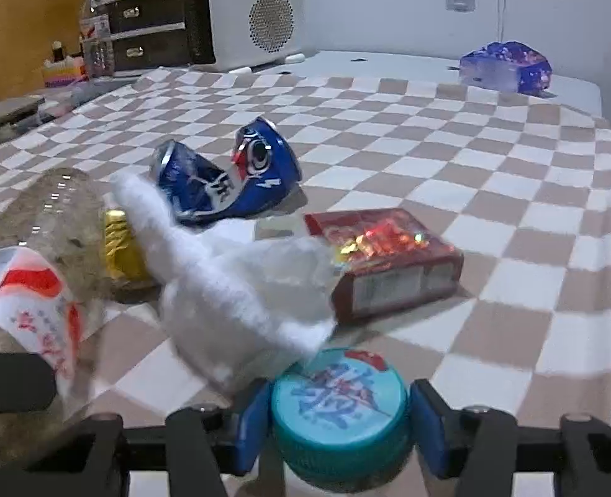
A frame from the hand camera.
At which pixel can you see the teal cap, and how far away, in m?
[339, 414], 0.120 meters
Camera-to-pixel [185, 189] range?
roughly 0.272 meters
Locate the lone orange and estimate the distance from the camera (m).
lone orange not found
